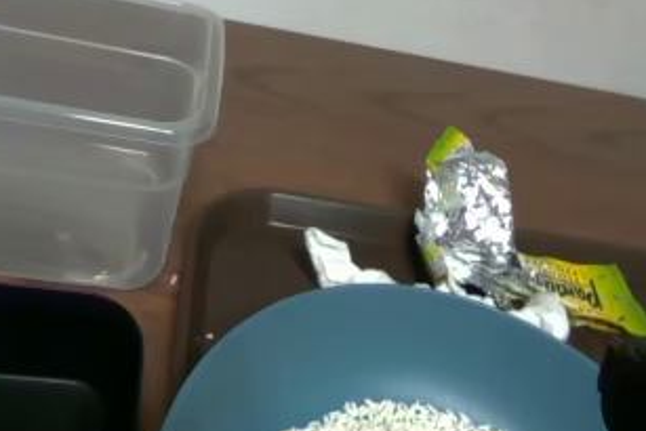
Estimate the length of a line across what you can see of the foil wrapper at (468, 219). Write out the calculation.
True span ≈ 5.3 cm
Endpoints: (418, 234), (512, 208)
Span in pixels = sqrt((512 - 418)^2 + (234 - 208)^2) = 98 px
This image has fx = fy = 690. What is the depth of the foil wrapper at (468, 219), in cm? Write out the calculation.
Distance from the camera = focal length * true span / span in pixels = 690 * 5.3 / 98 = 37.3 cm
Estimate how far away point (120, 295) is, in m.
0.315
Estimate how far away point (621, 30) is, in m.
0.646
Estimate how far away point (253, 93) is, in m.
0.517
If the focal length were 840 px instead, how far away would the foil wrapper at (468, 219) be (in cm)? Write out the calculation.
Distance from the camera = focal length * true span / span in pixels = 840 * 5.3 / 98 = 45.4 cm
